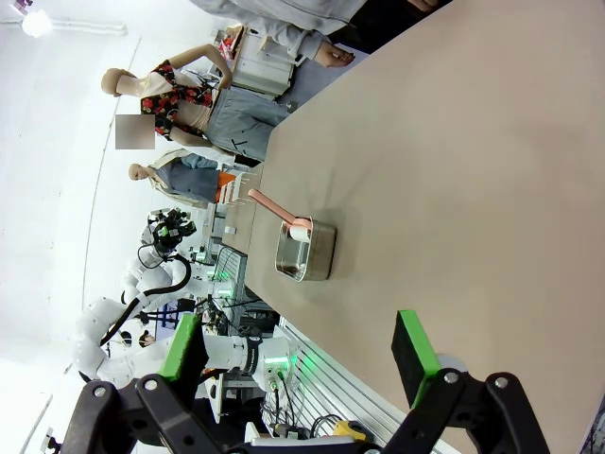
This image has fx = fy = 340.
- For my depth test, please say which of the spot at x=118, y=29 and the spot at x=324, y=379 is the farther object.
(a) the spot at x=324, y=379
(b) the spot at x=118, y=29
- b
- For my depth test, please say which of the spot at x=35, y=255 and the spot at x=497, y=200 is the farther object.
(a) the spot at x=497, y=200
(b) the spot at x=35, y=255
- b
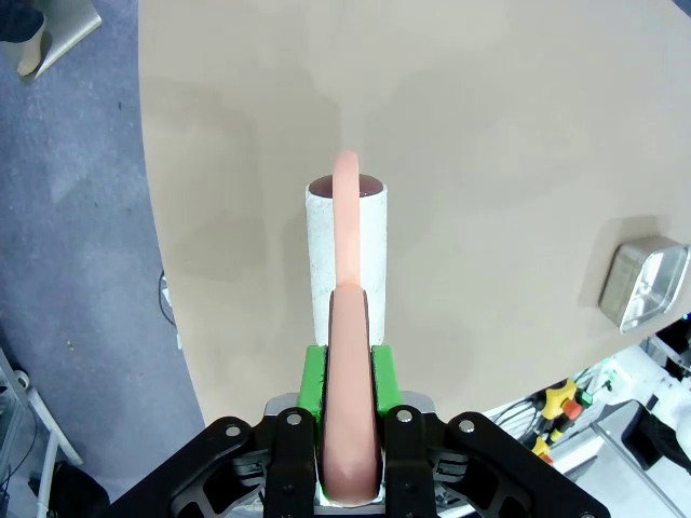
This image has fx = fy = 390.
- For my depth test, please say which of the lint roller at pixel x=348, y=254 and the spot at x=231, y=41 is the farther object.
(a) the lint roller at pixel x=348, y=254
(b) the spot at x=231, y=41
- b
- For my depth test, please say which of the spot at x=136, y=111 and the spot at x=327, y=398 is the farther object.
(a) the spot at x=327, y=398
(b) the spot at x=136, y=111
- b
